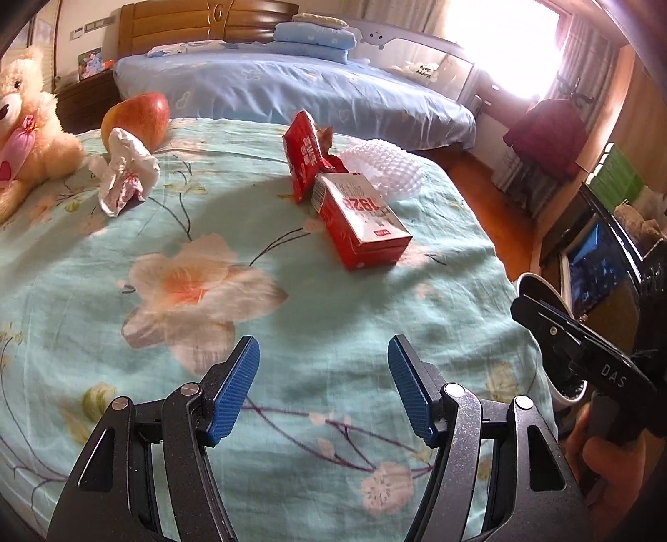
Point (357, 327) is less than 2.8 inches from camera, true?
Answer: No.
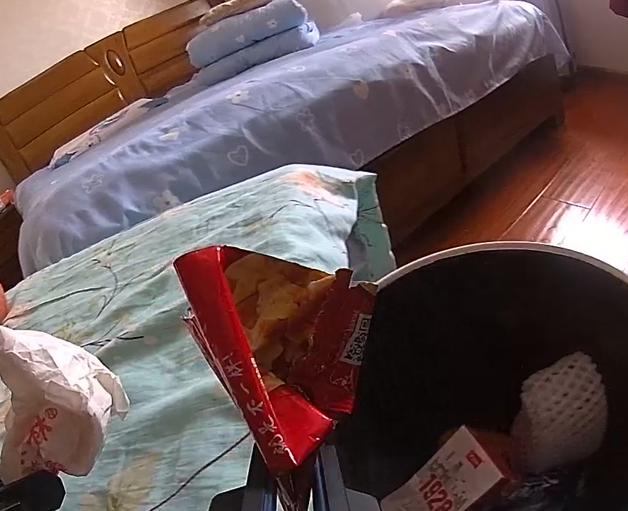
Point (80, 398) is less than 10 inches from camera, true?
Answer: Yes.
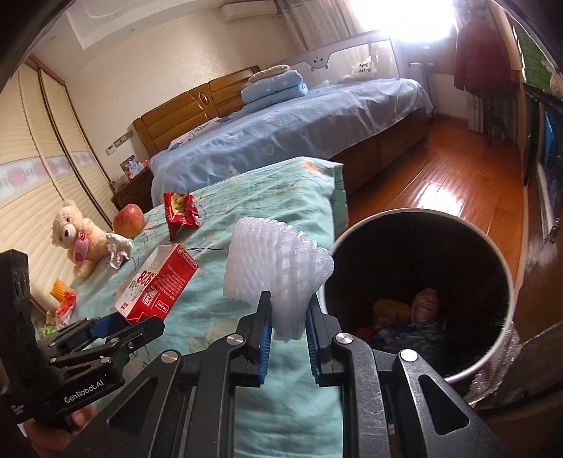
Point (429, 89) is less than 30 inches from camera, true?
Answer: No.
